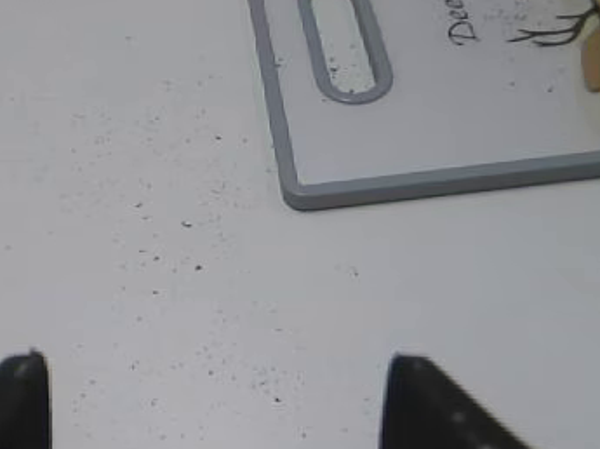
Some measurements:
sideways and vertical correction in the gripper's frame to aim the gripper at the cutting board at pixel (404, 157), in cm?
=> right 9.5, down 5.7
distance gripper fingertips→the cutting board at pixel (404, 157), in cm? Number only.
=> 31.4
